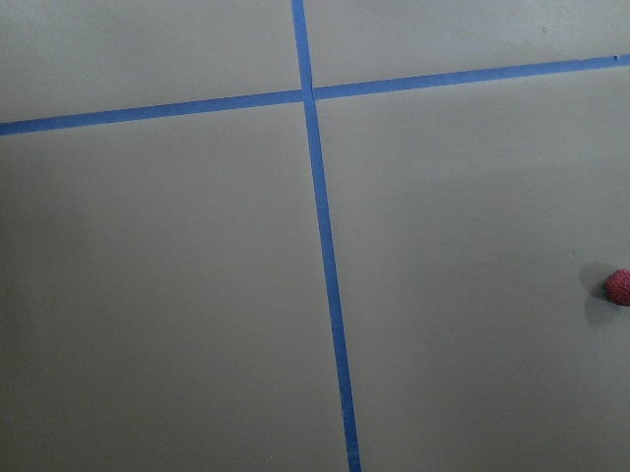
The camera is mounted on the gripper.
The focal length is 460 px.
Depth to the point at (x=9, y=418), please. Roughly 0.373m from the viewpoint.
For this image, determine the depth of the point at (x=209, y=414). About 0.379m.
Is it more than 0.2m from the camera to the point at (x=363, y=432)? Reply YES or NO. YES
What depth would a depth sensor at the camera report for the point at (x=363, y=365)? The camera is 0.384m from the point at (x=363, y=365).
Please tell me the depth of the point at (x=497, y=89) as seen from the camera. About 0.389m from the camera.
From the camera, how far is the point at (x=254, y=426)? Maybe 0.380m.
